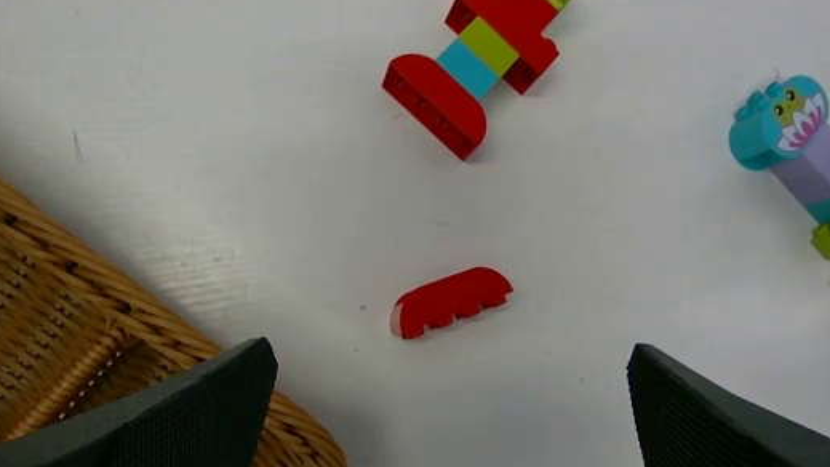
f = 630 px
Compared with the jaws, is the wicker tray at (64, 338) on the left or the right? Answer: left
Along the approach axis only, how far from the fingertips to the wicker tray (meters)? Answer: 0.079
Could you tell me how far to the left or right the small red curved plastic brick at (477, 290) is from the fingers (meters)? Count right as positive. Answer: +0.007
